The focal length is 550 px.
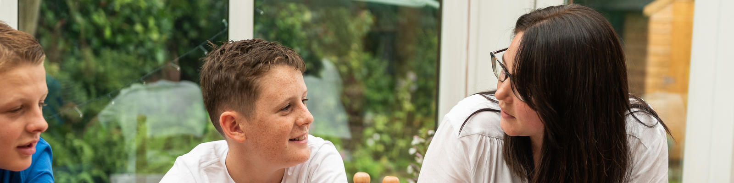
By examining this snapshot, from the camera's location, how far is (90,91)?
239 centimetres

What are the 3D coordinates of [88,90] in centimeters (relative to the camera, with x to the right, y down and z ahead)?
(-121, 0, 238)

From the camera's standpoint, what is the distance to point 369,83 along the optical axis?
2857mm

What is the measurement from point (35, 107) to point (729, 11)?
189cm

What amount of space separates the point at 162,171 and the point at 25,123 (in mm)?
1598

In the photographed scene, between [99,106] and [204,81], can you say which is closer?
[204,81]

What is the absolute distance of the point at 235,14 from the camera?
2.49 m

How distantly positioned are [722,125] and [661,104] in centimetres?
33

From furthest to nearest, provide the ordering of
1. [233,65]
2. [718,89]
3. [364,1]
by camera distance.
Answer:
[364,1] > [718,89] > [233,65]

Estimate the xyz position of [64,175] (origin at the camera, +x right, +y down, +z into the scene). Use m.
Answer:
(-1.33, 0.37, 2.42)

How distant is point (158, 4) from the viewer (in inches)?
96.1

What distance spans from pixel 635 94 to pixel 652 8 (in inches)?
27.5

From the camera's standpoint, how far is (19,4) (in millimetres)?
2221

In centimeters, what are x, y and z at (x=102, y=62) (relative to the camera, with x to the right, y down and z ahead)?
(-115, -13, 239)

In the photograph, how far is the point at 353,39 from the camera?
2.81 m

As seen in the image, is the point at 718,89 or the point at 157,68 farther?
the point at 157,68

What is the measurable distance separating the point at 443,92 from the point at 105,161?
164 centimetres

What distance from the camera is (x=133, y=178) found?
2.50m

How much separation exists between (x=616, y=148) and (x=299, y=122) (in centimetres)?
76

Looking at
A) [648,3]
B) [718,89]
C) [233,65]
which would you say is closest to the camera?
[233,65]

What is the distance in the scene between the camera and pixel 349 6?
2752 mm

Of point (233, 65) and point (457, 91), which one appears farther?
point (457, 91)

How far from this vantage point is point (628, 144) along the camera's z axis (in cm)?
137
